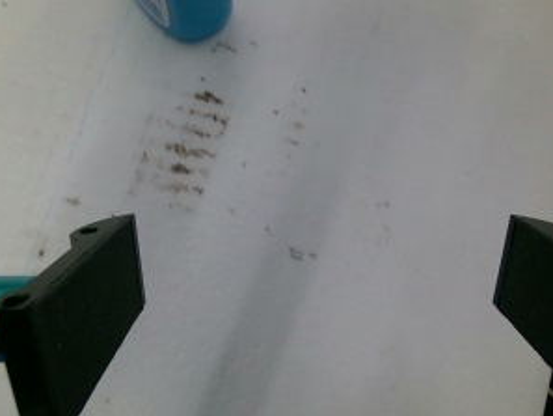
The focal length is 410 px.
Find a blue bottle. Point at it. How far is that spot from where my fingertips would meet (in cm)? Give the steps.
Where the fingertips would meet: at (317, 250), depth: about 11.4 cm
Blue bottle: at (190, 19), depth: about 21.8 cm
Ahead = object depth - fingertip depth = 21.8 - 11.4 = 10.4 cm
Right of the fingertips: about -6.0 cm
Down from the fingertips: about -11.8 cm
Distance = sqrt(ahead^2 + right^2 + down^2) = sqrt(10.4^2 + (-6.0)^2 + (-11.8)^2) = 16.8 cm
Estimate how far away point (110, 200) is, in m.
0.22
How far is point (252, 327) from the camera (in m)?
0.22
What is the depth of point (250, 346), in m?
0.22
